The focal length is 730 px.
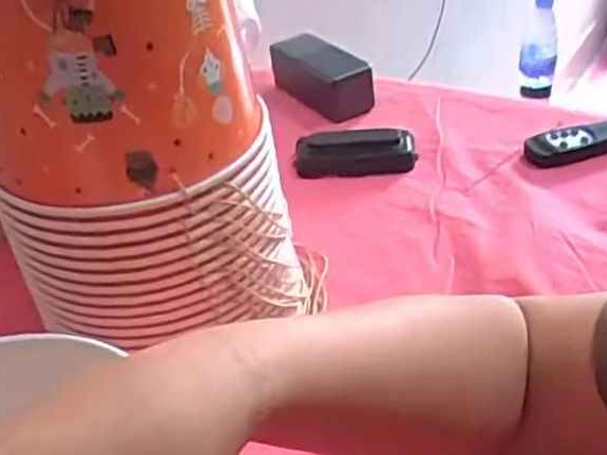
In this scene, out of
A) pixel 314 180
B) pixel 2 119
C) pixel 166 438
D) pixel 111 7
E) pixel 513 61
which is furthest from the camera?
pixel 513 61

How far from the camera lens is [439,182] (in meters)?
0.642

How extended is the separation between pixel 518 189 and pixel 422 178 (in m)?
0.087

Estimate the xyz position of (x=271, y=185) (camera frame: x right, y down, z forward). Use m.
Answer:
(-0.019, -0.025, 0.427)

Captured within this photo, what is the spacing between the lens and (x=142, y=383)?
218 mm

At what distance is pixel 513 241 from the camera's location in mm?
539

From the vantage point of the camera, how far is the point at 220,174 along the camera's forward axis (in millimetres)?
373

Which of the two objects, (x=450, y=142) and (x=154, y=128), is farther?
(x=450, y=142)

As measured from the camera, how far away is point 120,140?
1.129ft

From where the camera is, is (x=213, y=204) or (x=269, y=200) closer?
(x=213, y=204)

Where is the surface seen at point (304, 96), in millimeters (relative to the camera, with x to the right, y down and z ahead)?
(1, -143, 791)

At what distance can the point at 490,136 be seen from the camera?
2.242 ft

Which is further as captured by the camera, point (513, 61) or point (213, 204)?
point (513, 61)

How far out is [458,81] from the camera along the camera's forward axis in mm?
2255

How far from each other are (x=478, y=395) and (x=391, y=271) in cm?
22.0

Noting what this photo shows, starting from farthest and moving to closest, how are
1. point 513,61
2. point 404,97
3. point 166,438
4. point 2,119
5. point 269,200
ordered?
point 513,61 → point 404,97 → point 269,200 → point 2,119 → point 166,438

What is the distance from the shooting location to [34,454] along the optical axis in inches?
7.81

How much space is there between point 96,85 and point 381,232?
302 millimetres

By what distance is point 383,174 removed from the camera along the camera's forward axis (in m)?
0.656

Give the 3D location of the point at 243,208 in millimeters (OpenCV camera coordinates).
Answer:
(-32, -10, 396)

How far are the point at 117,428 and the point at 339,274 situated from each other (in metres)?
0.346

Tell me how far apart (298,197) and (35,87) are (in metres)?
0.324
